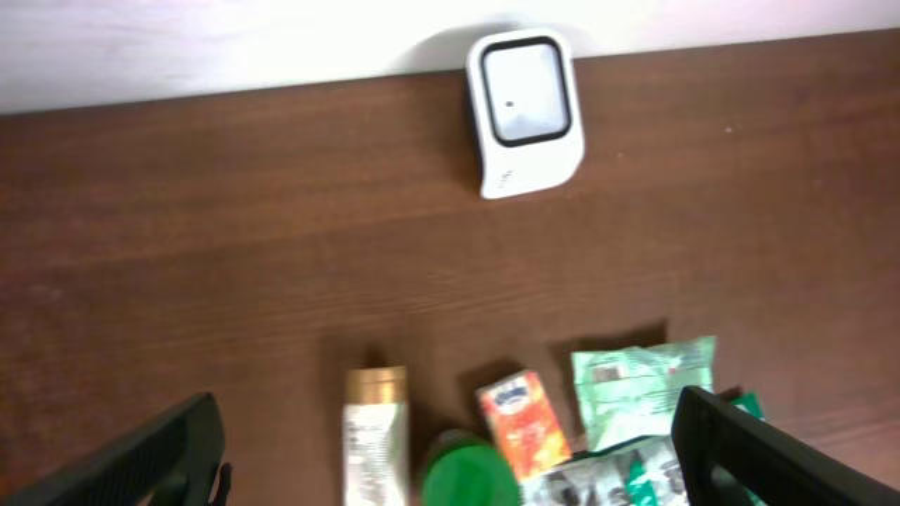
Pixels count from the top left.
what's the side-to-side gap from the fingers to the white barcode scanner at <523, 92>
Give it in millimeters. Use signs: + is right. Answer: 60
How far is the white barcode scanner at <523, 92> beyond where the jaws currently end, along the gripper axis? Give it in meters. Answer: 0.332
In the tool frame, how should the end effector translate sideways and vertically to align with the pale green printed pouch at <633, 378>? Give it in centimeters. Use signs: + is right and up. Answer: 15.5, -19.4
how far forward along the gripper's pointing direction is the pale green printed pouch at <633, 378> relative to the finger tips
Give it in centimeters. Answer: 23.1
